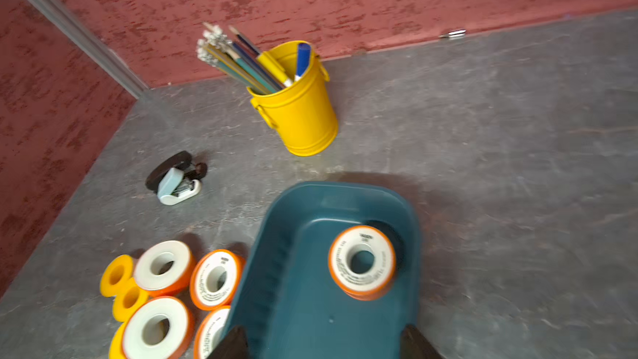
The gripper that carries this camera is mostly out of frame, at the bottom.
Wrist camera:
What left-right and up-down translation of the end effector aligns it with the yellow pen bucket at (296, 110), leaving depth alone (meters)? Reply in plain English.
0.032 meters left and 0.043 meters up in the gripper's own frame.

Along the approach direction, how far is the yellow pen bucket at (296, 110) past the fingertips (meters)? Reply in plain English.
The yellow pen bucket at (296, 110): 0.264 meters.

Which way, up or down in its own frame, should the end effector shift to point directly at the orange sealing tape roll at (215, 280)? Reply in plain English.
In the end effector's frame, pointing straight at the orange sealing tape roll at (215, 280) requires the gripper to move down.

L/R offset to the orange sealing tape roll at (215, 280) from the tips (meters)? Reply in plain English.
Should be 0.141 meters left.

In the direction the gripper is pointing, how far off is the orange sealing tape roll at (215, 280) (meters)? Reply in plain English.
About 0.188 meters.

